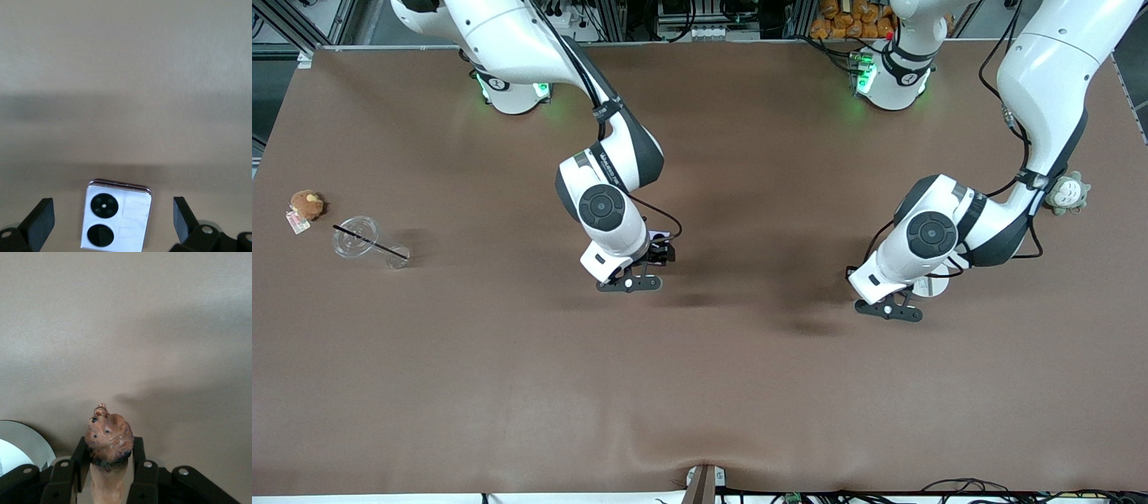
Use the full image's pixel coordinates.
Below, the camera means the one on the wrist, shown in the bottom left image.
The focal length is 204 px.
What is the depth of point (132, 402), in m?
0.221
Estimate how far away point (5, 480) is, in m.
0.102
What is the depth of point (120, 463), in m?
0.132
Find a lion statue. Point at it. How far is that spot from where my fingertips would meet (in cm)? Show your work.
Where the fingertips would meet: at (111, 457), depth ≈ 16.4 cm
Lion statue: at (109, 436), depth ≈ 12.5 cm
Forward = object depth - fingertip depth = 12.5 - 16.4 = -3.9 cm
Right of the fingertips ≈ 0.1 cm
Down from the fingertips ≈ -2.8 cm
Straight-line distance = sqrt(forward^2 + right^2 + down^2) = sqrt((-3.9)^2 + 0.1^2 + (-2.8)^2) = 4.8 cm
